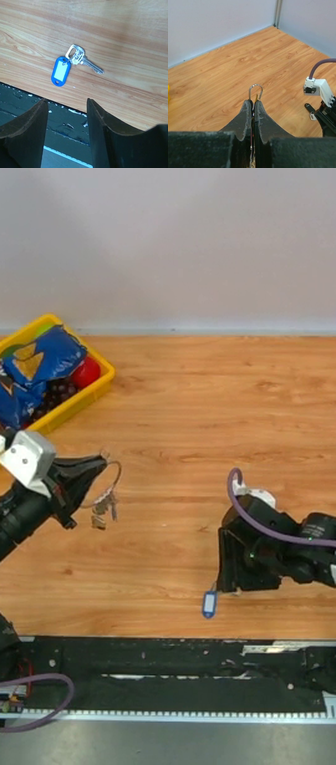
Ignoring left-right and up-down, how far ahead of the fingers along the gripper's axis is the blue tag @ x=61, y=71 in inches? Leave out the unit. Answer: 2.6
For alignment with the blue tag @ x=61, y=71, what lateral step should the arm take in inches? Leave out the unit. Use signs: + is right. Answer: -0.1
